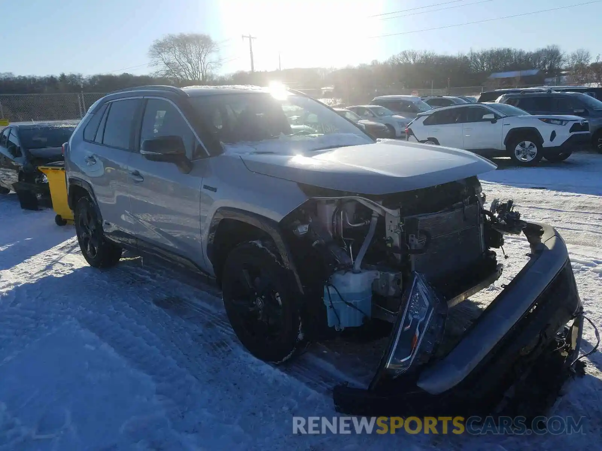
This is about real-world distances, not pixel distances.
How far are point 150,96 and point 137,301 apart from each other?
1.96m

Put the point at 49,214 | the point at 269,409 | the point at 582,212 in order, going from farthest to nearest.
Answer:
1. the point at 49,214
2. the point at 582,212
3. the point at 269,409

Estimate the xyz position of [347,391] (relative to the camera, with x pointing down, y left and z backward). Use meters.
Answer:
(0.90, -0.25, -2.66)

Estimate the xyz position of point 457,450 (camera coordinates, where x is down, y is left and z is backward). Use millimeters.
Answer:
(1204, -836, -2619)

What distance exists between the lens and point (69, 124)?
1204cm

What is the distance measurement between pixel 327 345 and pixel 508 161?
11560 millimetres

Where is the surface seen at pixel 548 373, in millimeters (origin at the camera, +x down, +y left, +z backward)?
(833, -1392, -2756)

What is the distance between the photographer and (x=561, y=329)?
2.88 m

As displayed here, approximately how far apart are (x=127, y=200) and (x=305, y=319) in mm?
2445

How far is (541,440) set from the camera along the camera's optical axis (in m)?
2.65

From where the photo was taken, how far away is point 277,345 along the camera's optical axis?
3.29 metres

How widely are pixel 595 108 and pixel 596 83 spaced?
3240cm

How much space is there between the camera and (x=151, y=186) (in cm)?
425

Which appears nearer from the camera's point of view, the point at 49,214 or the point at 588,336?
the point at 588,336

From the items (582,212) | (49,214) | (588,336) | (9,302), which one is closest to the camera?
(588,336)

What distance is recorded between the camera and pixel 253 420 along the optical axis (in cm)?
294

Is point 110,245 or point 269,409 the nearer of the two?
point 269,409

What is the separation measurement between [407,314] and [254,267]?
1.18m

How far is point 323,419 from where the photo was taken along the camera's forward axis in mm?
2934

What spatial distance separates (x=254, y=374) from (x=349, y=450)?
96 centimetres

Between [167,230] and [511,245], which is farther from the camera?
[511,245]

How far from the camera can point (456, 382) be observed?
7.80 feet

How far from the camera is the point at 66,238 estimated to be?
24.3 ft
